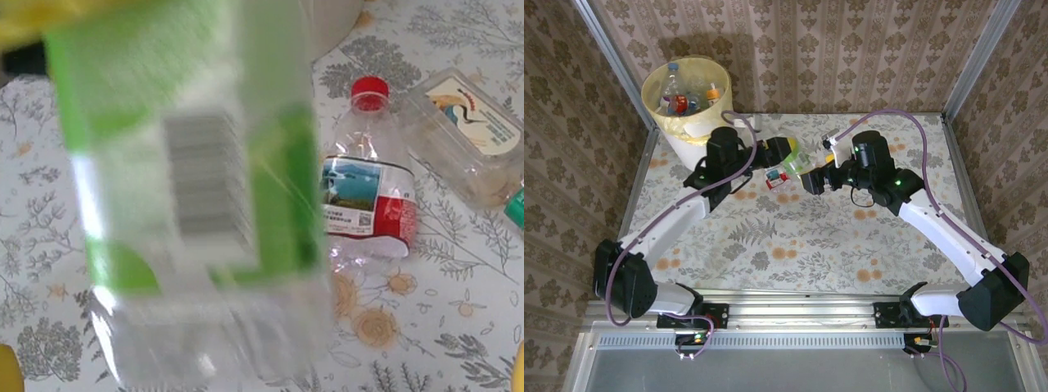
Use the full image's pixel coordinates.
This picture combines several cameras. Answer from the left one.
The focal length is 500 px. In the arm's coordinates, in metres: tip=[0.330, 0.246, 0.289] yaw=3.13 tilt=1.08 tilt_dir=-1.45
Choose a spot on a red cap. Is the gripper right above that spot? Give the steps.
Red cap: pixel (369, 88)
Spot straight below the gripper: (287, 390)
Error right in the image ≈ 0.043 m
Error up in the image ≈ 0.281 m
Image right, in the arm's axes = (cos(yaw), sin(yaw)) = (cos(3.13), sin(3.13)) = (-1.000, 0.012)
Image up, in the arm's axes = (-sin(yaw), cos(yaw)) = (-0.012, -1.000)
Move = error right × image right + error up × image up = 0.043 × (-1.000, 0.012) + 0.281 × (-0.012, -1.000) = (-0.046, -0.280) m
New position = tip + move = (0.330, 0.246) + (-0.046, -0.280) = (0.284, -0.034) m
Length of the move = √((-0.046)² + (-0.280)²) = 0.284 m
Lined up (within 0.02 m)? 0.284 ≥ 0.02, so no
